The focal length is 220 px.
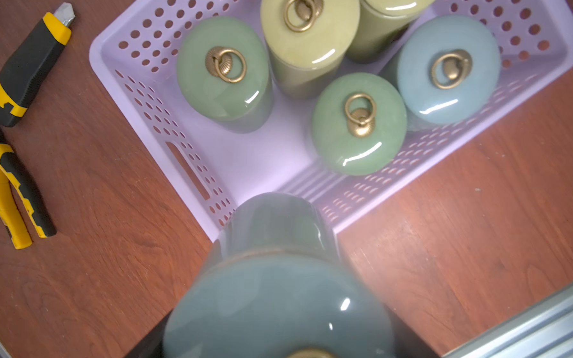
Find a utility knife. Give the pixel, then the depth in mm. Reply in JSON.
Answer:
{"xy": [30, 69], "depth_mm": 258}

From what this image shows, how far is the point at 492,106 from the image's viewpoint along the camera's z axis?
199 millimetres

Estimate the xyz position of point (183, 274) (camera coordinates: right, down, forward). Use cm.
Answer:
(-14.1, 12.2, 28.4)

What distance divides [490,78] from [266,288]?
0.745ft

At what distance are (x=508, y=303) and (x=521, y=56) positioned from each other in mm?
271

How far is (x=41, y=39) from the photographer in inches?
10.12

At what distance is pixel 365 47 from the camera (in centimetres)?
22.9

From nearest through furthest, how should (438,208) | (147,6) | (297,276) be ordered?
(297,276) < (147,6) < (438,208)

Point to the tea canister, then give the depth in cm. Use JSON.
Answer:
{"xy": [276, 307], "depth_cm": 6.0}

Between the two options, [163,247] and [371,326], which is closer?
[371,326]

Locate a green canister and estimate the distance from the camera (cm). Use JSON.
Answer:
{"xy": [222, 69], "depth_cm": 17.7}

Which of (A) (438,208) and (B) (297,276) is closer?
(B) (297,276)

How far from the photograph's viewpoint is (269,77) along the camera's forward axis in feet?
0.633

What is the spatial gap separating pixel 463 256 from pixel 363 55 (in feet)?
0.858

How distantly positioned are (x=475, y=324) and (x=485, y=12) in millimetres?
337

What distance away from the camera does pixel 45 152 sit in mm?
279

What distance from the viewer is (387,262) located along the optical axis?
27.8 centimetres

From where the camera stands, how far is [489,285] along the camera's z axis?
0.277 metres

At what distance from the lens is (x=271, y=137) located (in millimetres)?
272

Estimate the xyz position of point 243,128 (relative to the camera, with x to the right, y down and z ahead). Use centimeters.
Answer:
(-4.9, -5.2, 24.4)
